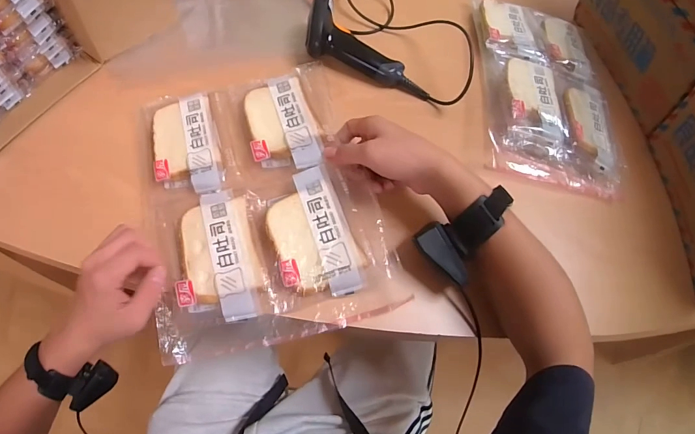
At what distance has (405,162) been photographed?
36.6cm

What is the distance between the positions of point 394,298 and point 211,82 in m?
0.353

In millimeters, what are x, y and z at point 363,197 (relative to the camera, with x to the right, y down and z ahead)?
(17, -19, 417)

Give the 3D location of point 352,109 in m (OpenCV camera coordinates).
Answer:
(0.009, -0.132, 0.493)

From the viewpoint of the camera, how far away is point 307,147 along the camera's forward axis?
1.420ft

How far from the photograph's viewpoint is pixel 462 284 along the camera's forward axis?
1.268ft

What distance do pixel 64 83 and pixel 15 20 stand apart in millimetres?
129

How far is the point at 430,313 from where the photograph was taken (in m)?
0.404

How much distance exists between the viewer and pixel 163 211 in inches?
15.98

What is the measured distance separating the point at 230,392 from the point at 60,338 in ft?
0.986

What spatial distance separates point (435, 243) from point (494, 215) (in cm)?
6.4

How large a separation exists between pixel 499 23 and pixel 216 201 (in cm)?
48.5

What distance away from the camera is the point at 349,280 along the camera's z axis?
1.272ft

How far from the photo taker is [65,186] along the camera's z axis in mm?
399

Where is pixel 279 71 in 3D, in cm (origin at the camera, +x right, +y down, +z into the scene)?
(-8.3, -18.9, 49.4)

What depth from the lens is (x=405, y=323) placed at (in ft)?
1.307

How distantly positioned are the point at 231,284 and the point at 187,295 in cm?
4.5

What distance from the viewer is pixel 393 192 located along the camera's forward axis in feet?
1.377
